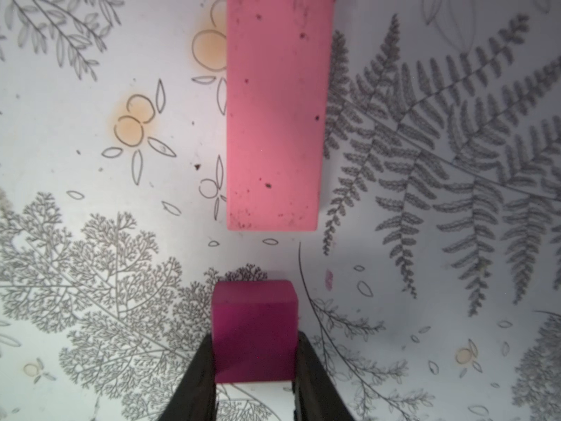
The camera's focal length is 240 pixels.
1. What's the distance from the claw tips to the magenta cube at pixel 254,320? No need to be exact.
Approximately 2 cm.
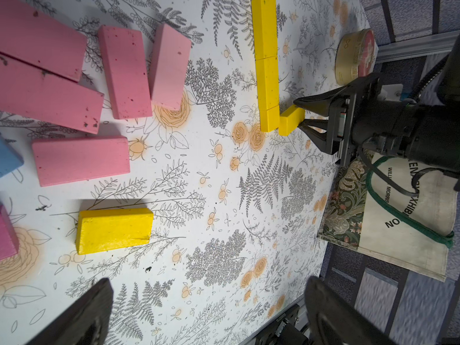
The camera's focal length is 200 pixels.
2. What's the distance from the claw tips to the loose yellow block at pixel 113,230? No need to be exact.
Approximately 11 cm.
